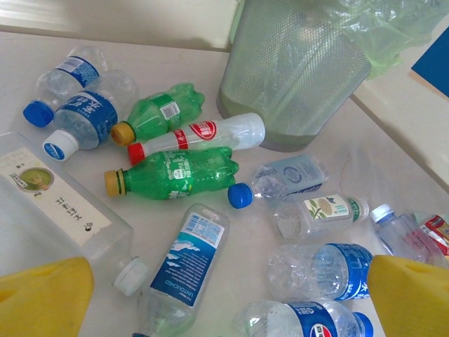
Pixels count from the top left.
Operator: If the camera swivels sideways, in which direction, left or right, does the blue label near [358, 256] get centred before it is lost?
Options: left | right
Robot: right
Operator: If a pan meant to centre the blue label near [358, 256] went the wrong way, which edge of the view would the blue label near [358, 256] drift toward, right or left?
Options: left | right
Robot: right
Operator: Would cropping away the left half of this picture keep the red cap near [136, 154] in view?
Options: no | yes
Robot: no
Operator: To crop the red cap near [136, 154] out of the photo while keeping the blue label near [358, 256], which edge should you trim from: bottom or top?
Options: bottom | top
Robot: top
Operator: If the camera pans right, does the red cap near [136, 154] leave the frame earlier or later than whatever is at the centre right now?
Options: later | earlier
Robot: earlier
